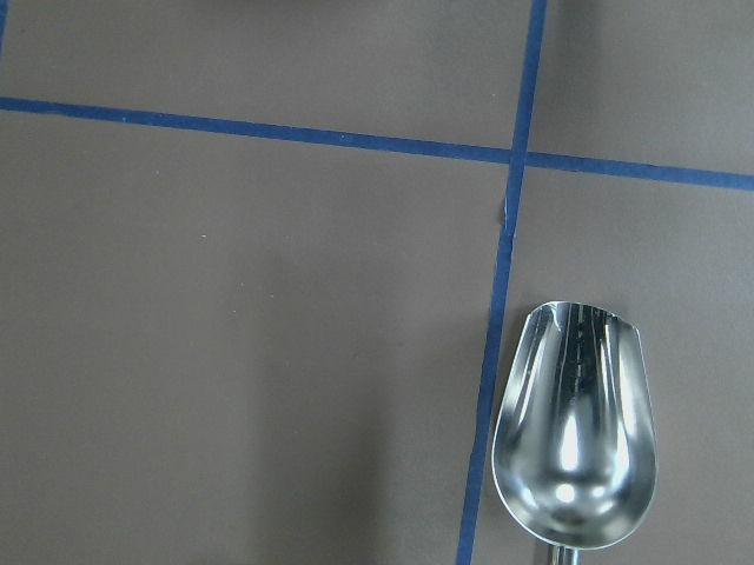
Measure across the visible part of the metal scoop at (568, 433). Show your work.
Physical span ≈ 10.0 cm
Edges: (494, 433), (654, 433)
Apparent span = 654 − 494 = 160 px
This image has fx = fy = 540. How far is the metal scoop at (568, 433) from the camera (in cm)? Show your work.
Distance from the camera = focal length × physical span ÷ apparent span = 540 × 10.0 ÷ 160 = 33.8 cm
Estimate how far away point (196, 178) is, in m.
0.395
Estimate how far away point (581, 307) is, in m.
0.357
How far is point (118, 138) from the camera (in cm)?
40.2
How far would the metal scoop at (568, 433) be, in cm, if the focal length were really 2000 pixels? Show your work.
Distance from the camera = focal length × physical span ÷ apparent span = 2000 × 10.0 ÷ 160 = 125.0 cm
